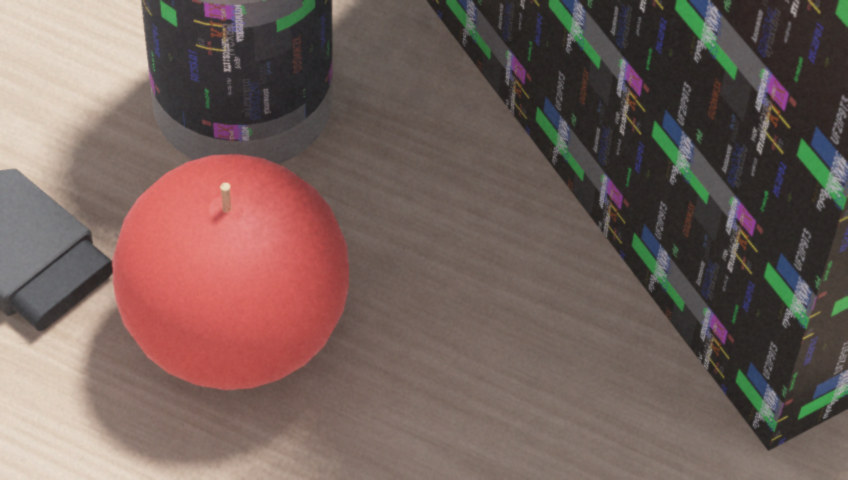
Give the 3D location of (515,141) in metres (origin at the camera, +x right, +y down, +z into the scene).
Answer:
(0.028, -0.030, 0.703)

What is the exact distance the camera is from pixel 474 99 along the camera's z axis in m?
0.712

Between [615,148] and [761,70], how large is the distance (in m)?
0.101

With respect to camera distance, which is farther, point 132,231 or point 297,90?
point 297,90

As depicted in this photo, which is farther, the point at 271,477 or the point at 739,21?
the point at 271,477

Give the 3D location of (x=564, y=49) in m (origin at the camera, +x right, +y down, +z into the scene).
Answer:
(0.040, -0.054, 0.653)

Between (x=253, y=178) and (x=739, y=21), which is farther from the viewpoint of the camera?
(x=253, y=178)

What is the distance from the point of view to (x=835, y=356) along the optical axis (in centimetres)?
61.6

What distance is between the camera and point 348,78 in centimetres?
71.6

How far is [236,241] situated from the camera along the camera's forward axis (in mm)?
607

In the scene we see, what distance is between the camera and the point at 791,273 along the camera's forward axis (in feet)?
1.918

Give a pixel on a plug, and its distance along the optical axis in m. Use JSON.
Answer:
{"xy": [43, 254], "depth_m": 0.661}

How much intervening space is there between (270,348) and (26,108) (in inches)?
5.53

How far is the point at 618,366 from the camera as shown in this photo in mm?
658

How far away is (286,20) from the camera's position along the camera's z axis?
64.3cm

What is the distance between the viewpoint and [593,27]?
2.065ft

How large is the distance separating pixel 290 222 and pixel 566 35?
99 millimetres

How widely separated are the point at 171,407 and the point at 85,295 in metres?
0.045
